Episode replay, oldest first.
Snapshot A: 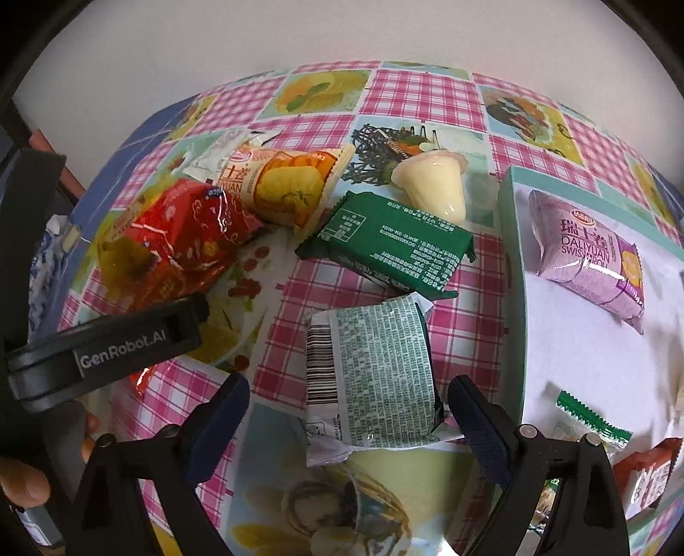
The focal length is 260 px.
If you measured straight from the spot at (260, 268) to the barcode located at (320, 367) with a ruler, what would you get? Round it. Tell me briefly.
About 3 inches.

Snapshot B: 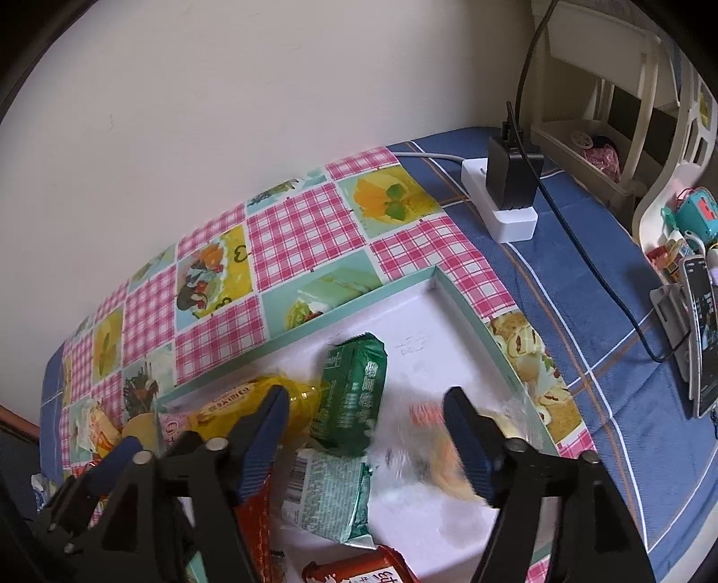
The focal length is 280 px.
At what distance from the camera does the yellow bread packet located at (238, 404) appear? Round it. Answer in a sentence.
It's roughly 6 inches from the lens.

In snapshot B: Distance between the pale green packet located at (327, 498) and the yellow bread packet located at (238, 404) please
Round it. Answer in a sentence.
I get 3 inches.

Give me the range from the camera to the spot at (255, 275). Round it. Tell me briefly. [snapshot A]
About 6 inches.

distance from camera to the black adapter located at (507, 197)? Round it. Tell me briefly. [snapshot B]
About 8 inches.

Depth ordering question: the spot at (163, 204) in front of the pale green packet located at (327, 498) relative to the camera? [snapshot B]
Nope

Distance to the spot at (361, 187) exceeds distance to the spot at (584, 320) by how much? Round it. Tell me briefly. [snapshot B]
About 5 inches further away.

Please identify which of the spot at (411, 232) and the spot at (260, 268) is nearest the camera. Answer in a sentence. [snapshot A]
That's the spot at (411, 232).

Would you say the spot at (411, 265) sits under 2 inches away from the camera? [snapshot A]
Nope

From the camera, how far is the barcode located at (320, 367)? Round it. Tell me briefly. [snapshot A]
4 inches.

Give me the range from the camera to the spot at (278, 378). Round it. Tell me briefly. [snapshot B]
Close to 7 inches.

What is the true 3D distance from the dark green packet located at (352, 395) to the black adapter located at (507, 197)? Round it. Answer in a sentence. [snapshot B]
They're about 8 inches apart.

